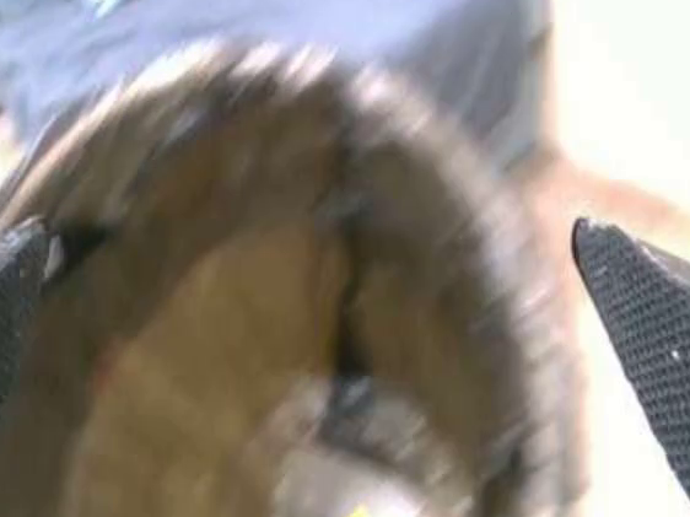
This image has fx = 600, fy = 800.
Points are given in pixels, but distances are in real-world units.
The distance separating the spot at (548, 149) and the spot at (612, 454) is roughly 54.3cm.
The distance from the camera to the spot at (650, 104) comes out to 97.2cm.
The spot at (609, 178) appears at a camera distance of 106.7cm.
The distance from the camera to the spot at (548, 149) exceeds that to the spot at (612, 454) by 43.8cm.
